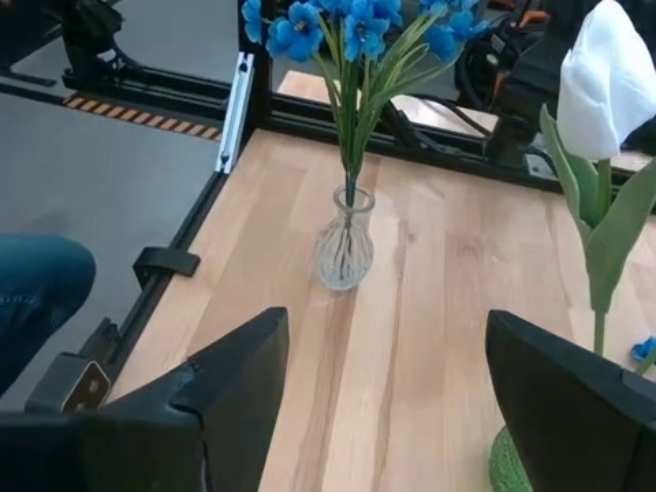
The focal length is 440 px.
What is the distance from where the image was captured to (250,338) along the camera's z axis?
84mm

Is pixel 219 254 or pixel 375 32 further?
pixel 219 254

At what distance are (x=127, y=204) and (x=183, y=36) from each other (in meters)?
1.391

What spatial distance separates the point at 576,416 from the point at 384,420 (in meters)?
0.327

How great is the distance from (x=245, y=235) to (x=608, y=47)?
1.349ft

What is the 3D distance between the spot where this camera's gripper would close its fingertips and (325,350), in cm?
31.3

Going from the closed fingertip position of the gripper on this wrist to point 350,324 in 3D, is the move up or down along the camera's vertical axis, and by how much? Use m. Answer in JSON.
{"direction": "down", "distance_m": 0.058}

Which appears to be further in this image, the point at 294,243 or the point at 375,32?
the point at 294,243

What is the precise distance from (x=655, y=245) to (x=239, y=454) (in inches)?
26.29

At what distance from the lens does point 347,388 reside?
0.387 metres

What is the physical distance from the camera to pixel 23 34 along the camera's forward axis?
7.386 feet

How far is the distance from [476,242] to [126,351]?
0.394 meters

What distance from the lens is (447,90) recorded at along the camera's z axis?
2444 mm

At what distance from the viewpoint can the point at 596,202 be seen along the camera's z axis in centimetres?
17.7

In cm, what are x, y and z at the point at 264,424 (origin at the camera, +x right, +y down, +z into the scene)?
(-1.2, 3.4, 8.5)

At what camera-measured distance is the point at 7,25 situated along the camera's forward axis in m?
2.152

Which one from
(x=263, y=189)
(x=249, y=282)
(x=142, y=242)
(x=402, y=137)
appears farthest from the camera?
(x=142, y=242)

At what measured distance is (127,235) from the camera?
1553 millimetres

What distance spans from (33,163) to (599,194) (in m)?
2.026

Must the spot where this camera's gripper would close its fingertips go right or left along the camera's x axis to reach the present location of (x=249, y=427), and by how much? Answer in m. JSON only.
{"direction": "left", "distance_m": 0.029}

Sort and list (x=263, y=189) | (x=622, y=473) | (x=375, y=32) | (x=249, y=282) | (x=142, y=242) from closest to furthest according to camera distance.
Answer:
(x=622, y=473) < (x=375, y=32) < (x=249, y=282) < (x=263, y=189) < (x=142, y=242)

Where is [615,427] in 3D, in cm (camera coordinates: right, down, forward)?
(4.1, 2.6, 6.0)

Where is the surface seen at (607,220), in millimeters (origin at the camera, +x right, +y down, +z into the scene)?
(109, -10, 166)

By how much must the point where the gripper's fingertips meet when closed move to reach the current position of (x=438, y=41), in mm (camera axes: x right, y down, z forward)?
(58, -157, 185)

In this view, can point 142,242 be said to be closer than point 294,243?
No

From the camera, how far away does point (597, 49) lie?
12.9 centimetres

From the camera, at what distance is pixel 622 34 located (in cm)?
12.9
